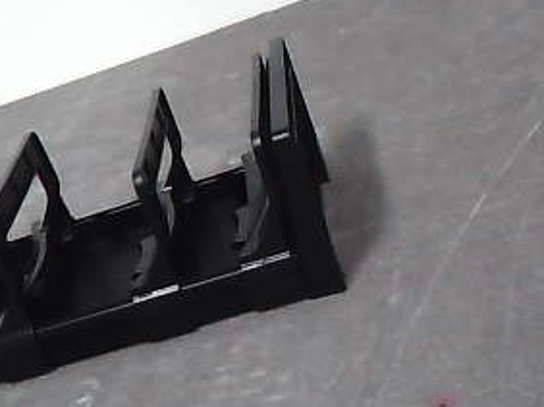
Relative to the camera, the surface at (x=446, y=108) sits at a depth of 489 mm.
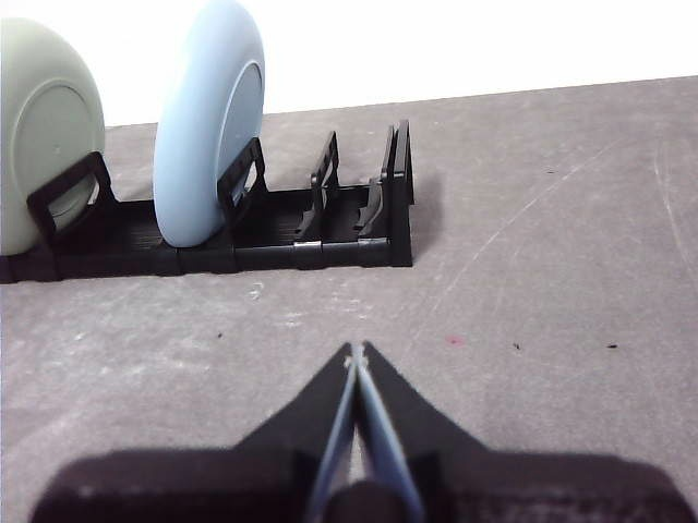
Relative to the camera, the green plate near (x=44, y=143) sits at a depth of 399 mm.
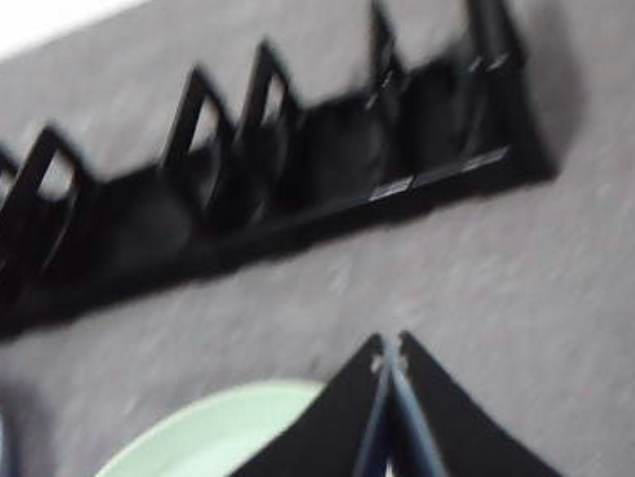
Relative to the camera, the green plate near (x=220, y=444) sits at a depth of 347 mm.
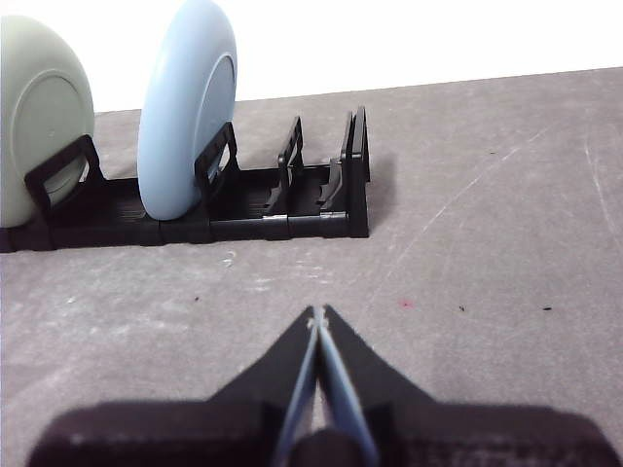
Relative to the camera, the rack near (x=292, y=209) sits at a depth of 407 mm.
